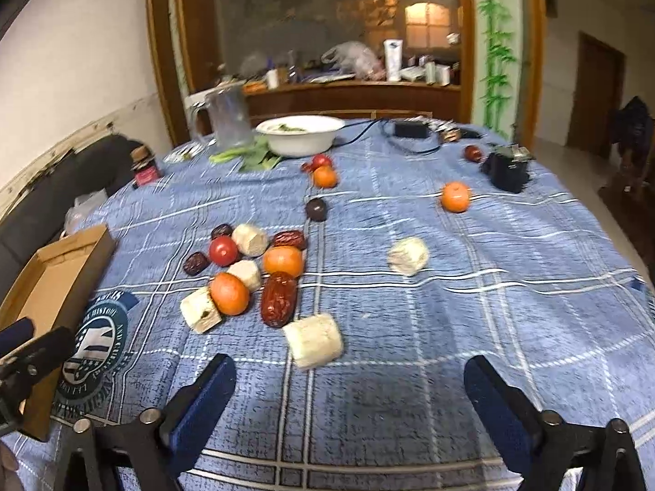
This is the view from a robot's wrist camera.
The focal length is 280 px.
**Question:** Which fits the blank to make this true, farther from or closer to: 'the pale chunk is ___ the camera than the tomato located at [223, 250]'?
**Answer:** closer to

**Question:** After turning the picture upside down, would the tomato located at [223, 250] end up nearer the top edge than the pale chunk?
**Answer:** no

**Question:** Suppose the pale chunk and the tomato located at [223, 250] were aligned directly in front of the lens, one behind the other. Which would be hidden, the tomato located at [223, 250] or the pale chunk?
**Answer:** the tomato

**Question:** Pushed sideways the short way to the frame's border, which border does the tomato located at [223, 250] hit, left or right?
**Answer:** left

